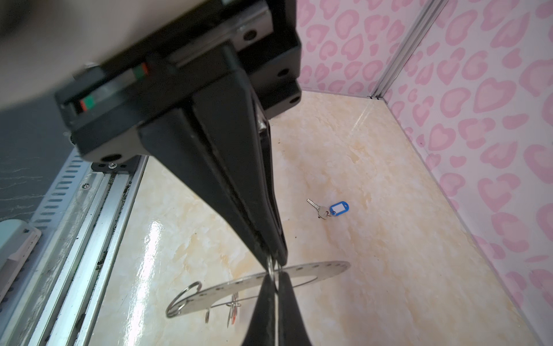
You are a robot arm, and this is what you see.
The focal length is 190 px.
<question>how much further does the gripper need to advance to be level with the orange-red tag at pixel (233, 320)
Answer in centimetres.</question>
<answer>10</answer>
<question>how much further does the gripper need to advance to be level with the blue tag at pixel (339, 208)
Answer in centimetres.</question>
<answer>27</answer>
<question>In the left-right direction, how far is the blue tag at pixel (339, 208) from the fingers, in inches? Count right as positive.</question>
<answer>6</answer>
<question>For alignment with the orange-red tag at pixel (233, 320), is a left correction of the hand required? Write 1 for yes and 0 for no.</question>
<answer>1</answer>
